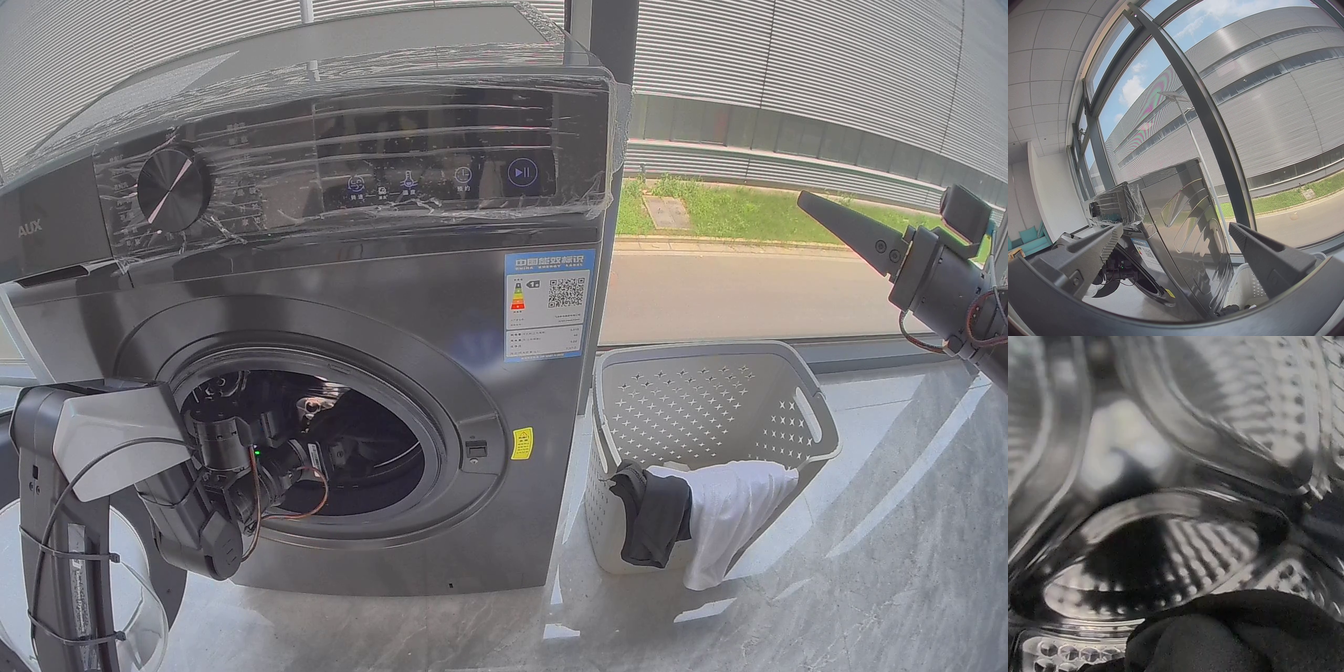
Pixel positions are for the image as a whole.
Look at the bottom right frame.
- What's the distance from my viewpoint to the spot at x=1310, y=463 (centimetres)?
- 28.1 cm.
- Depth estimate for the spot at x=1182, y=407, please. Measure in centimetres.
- 22.6 cm.
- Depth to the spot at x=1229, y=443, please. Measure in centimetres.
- 25.2 cm.
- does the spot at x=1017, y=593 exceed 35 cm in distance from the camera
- No.
